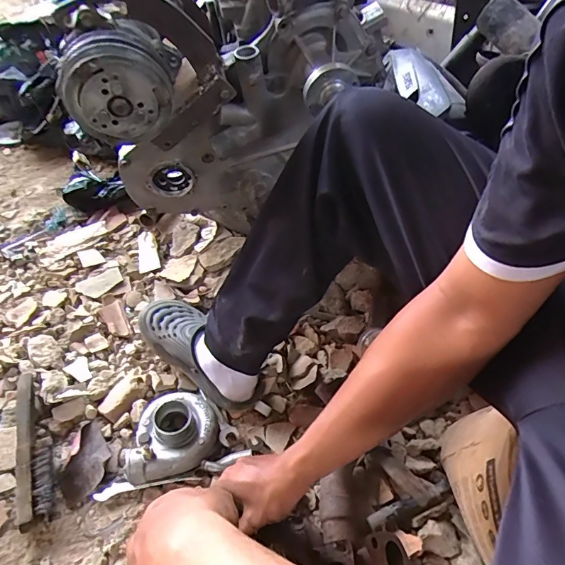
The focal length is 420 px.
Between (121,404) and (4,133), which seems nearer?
(121,404)

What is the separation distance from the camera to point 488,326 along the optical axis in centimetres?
36.4

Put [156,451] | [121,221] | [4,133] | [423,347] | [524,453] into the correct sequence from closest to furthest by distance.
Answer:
1. [524,453]
2. [423,347]
3. [156,451]
4. [121,221]
5. [4,133]

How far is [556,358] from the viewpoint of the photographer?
345 mm

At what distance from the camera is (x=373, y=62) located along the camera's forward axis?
61.0 centimetres

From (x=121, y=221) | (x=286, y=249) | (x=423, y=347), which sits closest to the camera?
(x=423, y=347)

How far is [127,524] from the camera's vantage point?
592 mm

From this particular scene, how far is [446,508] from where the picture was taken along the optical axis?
0.597 m

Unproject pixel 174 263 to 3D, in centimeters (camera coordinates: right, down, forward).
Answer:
(-24.0, -4.2, 93.1)

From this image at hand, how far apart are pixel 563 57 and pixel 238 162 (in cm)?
55.0

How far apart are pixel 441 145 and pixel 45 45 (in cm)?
119.1

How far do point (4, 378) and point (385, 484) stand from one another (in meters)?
0.639

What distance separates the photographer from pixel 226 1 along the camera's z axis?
588 millimetres

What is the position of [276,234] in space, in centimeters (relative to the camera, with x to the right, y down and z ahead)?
(-0.8, -6.7, 57.9)

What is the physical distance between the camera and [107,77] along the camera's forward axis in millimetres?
458

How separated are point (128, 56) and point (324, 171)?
24.8cm

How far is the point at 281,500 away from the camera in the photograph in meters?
0.457

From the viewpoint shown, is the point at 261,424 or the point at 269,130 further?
the point at 261,424

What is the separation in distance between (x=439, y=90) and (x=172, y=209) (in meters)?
0.521

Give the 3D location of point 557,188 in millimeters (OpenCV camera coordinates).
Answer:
(177, -61, 268)

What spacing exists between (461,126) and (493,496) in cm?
57.2

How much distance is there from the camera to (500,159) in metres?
0.304

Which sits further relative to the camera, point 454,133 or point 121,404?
point 121,404
